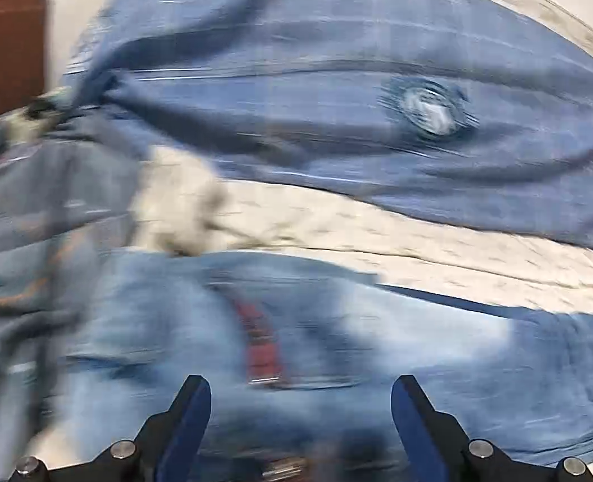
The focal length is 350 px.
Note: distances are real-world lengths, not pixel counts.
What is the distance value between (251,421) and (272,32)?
500 millimetres

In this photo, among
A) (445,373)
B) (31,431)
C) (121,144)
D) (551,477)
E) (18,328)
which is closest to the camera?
(551,477)

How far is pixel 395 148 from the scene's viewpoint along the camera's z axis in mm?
465

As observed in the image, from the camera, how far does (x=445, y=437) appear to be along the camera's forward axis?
7.3 centimetres

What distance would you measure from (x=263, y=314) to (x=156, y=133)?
33.7 centimetres

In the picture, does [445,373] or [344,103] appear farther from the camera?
[344,103]

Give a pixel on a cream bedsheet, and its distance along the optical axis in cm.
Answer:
(497, 254), 42.3 cm

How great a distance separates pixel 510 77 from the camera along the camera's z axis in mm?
458

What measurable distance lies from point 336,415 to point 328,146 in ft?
1.182

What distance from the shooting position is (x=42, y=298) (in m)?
0.210

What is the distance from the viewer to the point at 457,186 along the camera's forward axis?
47.5 centimetres

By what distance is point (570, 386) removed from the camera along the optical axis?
0.224 meters

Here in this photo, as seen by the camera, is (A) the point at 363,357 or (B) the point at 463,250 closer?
(A) the point at 363,357

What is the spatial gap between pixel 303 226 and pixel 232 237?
3.71 inches

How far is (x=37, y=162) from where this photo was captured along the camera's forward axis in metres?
0.303

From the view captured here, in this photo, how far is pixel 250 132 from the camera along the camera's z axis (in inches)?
17.46

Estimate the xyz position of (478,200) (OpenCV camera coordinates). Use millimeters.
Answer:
(279, -70, 478)

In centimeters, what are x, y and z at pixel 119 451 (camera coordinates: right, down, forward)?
(-4.5, 5.1, 6.6)
